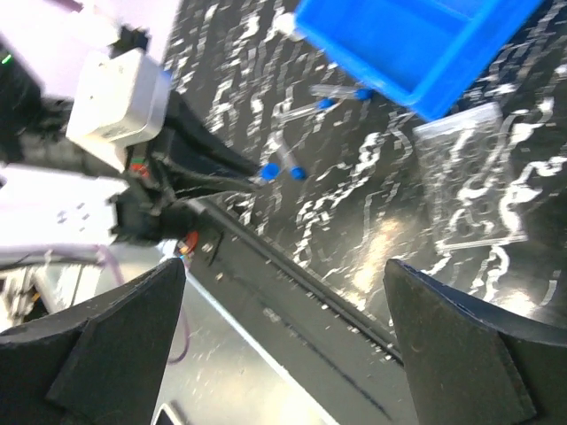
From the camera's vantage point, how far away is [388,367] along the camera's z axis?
0.405 meters

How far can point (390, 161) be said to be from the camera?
0.417 metres

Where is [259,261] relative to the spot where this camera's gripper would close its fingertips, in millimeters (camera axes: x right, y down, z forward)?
(-41, 51, 387)

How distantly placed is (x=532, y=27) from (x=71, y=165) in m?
0.431

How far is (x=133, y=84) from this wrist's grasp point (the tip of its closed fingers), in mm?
115

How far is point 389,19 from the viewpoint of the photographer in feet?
1.379

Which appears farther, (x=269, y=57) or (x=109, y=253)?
(x=109, y=253)

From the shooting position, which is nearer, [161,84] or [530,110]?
[161,84]

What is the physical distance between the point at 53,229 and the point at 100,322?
18.72 inches

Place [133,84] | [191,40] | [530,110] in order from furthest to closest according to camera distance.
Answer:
[191,40] > [530,110] > [133,84]

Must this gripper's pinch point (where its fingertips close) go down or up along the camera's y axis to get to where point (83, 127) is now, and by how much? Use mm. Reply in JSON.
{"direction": "up", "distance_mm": 66}

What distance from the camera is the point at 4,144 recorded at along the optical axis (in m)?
0.229

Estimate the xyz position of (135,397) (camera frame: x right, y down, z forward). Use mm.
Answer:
(-43, 52, 99)

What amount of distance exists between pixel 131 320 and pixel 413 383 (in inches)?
3.54

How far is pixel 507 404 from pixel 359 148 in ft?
1.313

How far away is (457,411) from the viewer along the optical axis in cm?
8.3

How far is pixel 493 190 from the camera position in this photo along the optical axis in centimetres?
34.8

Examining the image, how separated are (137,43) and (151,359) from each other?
0.158 metres

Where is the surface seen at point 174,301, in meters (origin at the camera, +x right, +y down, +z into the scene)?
(-0.043, 0.033, 0.133)

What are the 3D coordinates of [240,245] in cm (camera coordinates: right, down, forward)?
(-7.5, 4.8, 56.2)

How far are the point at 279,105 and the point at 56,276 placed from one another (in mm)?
908

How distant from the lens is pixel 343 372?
0.440 meters

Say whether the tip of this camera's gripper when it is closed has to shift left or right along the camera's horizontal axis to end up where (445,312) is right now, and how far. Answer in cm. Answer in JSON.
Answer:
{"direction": "right", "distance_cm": 4.3}

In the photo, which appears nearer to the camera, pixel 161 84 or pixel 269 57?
pixel 161 84

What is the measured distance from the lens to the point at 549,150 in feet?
1.057

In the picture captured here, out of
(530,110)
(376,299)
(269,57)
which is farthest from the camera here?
(269,57)

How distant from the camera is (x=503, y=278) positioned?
1.116 ft
